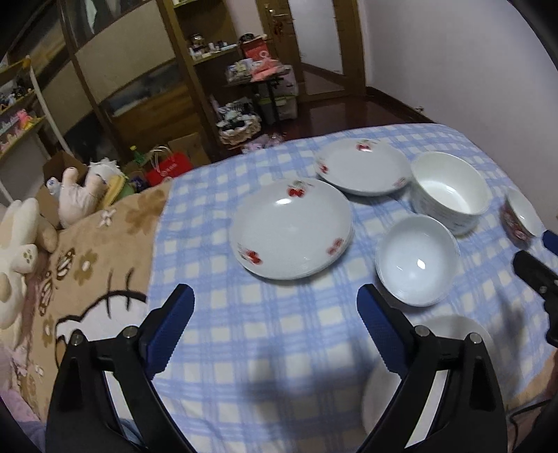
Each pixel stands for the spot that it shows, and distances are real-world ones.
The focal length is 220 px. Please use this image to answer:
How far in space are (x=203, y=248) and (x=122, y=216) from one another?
34.3 centimetres

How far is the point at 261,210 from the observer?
14.74 inches

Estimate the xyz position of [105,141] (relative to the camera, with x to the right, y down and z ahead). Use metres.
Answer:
(-1.340, -0.670, 1.189)

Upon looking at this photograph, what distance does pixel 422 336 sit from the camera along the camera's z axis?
61mm

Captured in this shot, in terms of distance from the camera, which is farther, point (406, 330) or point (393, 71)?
point (393, 71)

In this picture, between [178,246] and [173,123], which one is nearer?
[178,246]

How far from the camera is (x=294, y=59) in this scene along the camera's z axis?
147.9cm

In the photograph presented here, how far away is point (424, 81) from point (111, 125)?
2279 millimetres

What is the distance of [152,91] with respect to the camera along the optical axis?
1.05 meters

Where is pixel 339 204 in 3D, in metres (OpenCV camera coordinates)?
(0.100, -0.035, 0.326)

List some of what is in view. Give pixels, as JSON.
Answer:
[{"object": "brown patterned blanket", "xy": [87, 264]}]

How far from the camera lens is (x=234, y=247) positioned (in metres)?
0.32

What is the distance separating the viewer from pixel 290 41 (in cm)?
134.0

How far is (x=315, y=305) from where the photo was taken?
0.26 meters

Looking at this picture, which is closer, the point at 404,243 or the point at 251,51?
the point at 404,243

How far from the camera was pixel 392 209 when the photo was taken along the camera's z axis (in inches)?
12.26

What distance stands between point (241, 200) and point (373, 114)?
66.94 inches

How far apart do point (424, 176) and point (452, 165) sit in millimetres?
65
